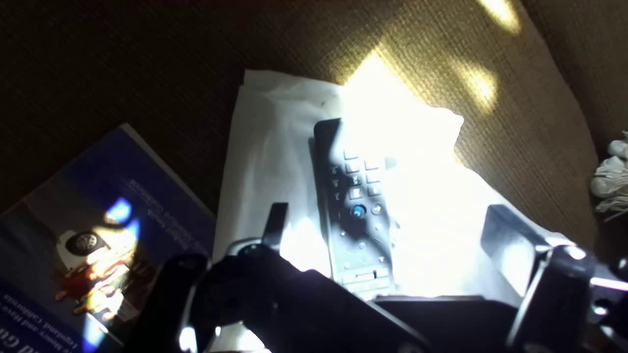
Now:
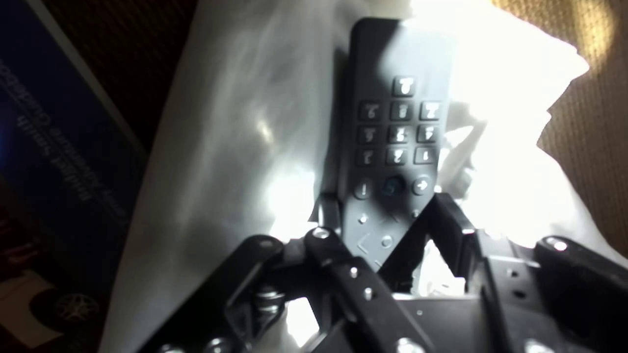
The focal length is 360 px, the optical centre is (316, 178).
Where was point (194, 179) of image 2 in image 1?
[243, 228]
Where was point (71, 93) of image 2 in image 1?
[172, 192]
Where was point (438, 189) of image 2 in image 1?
[392, 207]
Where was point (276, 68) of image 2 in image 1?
[276, 161]
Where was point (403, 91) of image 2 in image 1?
[351, 156]
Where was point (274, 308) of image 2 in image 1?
moved
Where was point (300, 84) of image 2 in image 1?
[291, 166]
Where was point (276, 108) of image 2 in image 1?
[280, 182]
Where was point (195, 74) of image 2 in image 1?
[235, 174]
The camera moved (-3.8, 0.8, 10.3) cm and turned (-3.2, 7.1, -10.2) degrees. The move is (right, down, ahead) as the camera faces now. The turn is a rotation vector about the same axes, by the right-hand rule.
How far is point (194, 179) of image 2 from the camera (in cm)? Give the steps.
In image 1: (243, 228)
Lens distortion: small
Corrected for the turn = (243, 228) rotated by (3.2, -7.1, 10.2) degrees = (190, 191)
Shift in y = 191 − 179 = 12 px
Pixels from centre = 191 − 178 = 13 px
Depth = (focal length × move down − pixels from centre × move ahead) ÷ shift = (360 × 0.8 − 13 × 10.3) ÷ 12 = (288 − 133.9) ÷ 12 = 154.1 ÷ 12 = 12.8 cm
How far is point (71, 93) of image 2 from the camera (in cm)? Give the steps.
In image 1: (172, 192)
Lens distortion: small
Corrected for the turn = (172, 192) rotated by (3.2, -7.1, 10.2) degrees = (119, 141)
Shift in x = 119 − 71 = 48 px
Pixels from centre = 119 − 316 = -197 px
Depth = (focal length × move right − pixels from centre × move ahead) ÷ shift = (360 × (-3.8) − (-197) × 10.3) ÷ 48 = (-1368 − (-2029.1)) ÷ 48 = 661.1 ÷ 48 = 13.8 cm
